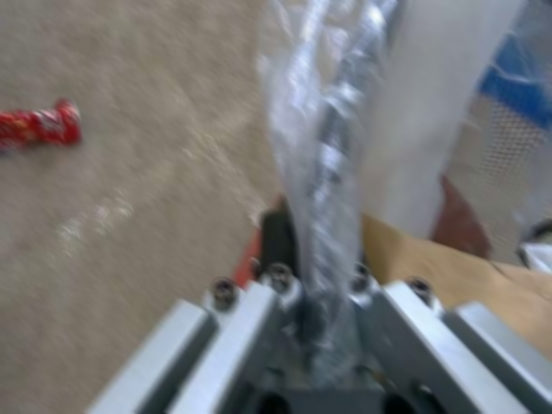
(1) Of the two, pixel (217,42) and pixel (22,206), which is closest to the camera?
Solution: Pixel (22,206)
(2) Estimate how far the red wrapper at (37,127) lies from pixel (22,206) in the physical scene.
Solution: Approximately 10.0cm
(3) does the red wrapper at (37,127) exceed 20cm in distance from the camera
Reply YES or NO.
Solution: YES
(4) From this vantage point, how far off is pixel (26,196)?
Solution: Approximately 43.3cm
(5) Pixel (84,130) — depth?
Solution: Approximately 49.6cm
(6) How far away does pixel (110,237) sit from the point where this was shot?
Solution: Approximately 44.3cm
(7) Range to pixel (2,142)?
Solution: Approximately 44.3cm
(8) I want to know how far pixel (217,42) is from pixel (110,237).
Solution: Approximately 42.4cm
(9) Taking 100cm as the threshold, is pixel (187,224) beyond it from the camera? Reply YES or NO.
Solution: NO
